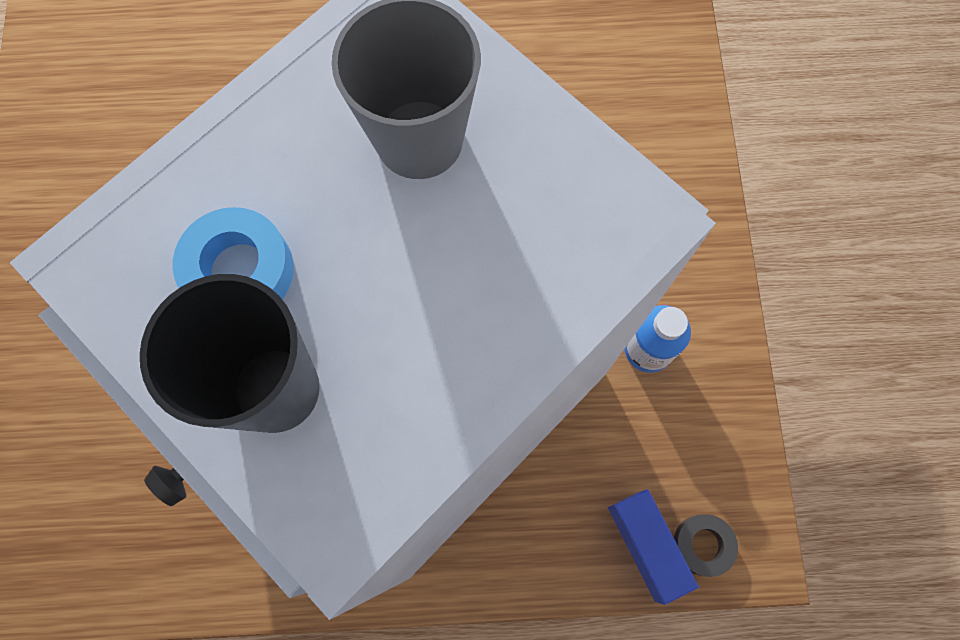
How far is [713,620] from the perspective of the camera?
1.37 m

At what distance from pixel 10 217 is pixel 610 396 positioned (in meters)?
0.72

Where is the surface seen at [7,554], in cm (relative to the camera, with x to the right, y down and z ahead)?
(-48.6, 24.1, 79.0)

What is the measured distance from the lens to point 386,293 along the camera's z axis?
427 mm

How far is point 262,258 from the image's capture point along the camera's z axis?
0.41 meters

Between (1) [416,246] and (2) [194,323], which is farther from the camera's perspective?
(1) [416,246]

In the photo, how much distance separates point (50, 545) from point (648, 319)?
654 millimetres

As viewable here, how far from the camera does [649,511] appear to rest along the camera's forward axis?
751mm

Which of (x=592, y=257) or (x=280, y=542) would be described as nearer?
(x=280, y=542)

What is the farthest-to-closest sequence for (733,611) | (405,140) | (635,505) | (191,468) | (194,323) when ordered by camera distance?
1. (733,611)
2. (635,505)
3. (191,468)
4. (405,140)
5. (194,323)

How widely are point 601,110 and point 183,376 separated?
69.8 cm

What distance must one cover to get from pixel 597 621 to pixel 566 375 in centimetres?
109.2

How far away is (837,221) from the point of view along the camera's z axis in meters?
1.57

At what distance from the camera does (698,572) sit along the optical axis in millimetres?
762

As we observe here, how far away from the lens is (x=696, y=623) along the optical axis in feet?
4.48

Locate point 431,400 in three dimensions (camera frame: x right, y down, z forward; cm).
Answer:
(-2.6, 4.3, 41.1)

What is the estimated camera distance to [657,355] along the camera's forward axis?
76.6 centimetres

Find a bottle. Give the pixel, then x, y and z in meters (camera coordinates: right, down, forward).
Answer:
(659,339), at (0.176, 0.019, 0.753)
